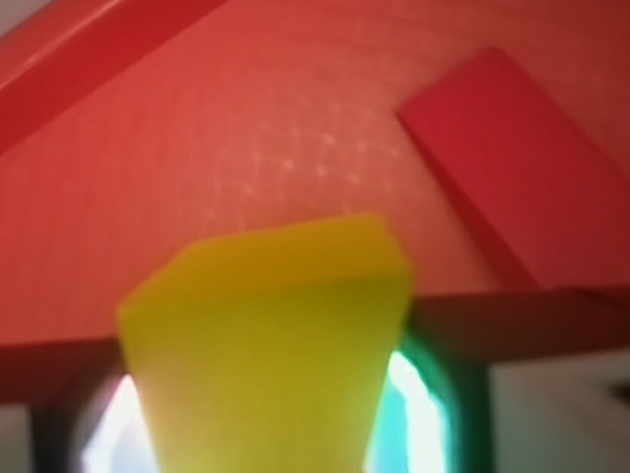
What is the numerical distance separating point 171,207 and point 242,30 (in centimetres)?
4.9

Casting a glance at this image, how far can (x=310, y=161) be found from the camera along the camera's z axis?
129mm

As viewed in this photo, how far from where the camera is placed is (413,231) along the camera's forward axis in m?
0.13

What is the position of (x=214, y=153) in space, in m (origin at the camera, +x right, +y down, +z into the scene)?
(-0.025, -0.021, 0.128)

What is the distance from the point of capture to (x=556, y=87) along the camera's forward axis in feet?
0.42

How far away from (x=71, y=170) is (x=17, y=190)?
0.02m

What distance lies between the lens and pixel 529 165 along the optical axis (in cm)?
12.4

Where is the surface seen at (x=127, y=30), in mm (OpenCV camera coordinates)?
(-48, -53, 122)

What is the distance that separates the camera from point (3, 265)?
0.424ft

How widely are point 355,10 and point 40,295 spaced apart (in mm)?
112

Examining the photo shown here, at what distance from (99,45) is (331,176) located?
6.9 cm

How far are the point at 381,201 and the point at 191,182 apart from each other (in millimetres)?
48

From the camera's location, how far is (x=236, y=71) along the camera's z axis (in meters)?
0.13

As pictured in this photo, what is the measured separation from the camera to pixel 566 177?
0.408 feet

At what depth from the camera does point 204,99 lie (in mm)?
127

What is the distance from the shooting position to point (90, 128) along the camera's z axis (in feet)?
0.42

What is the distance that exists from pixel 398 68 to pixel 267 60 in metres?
0.03

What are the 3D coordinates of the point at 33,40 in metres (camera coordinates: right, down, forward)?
(-0.074, -0.051, 0.121)
